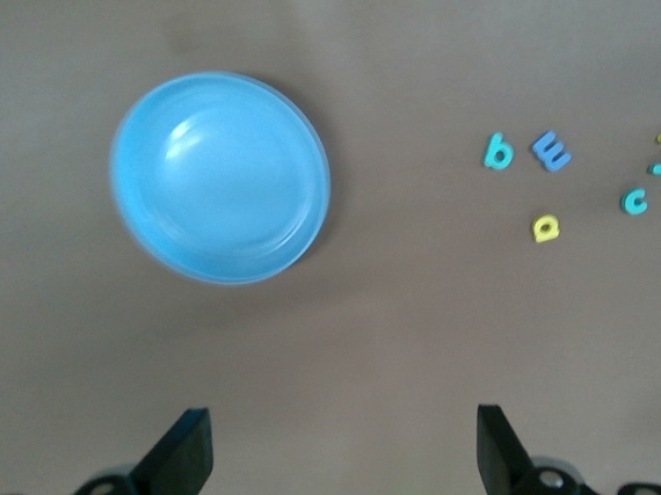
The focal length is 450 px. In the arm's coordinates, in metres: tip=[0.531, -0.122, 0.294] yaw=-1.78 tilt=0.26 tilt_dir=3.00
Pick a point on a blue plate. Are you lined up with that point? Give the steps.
Blue plate: pixel (220, 173)
Going straight down, the gripper lands at: (357, 202)
Offset right in the picture ≈ -0.130 m
Offset up in the picture ≈ 0.035 m
Picture right, in the arm's axes = (cos(yaw), sin(yaw)) = (cos(-1.78), sin(-1.78)) = (-0.208, -0.978)
Picture up, in the arm's axes = (-sin(yaw), cos(yaw)) = (0.978, -0.208)
Move = offset right × picture right + offset up × picture up = -0.130 × (-0.208, -0.978) + 0.035 × (0.978, -0.208) = (0.061, 0.120) m
New position = tip + move = (0.531, -0.122) + (0.061, 0.120) = (0.592, -0.002) m
Length of the move = √(0.061² + 0.120²) = 0.135 m
Lined up (within 0.02 m)? 0.135 ≥ 0.02, so no
